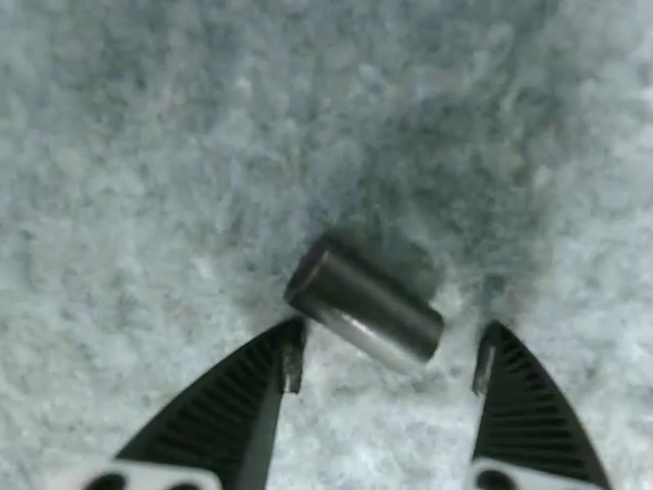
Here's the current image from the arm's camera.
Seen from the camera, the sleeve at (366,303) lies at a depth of 10.2 cm.
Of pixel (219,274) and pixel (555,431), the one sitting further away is pixel (219,274).
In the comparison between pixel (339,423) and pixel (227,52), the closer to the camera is pixel (227,52).
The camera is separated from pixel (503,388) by 9.6 cm.
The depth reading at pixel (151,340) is 11.2 cm.
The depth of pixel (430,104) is 9.7 cm.
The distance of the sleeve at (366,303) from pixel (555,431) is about 4.3 cm.
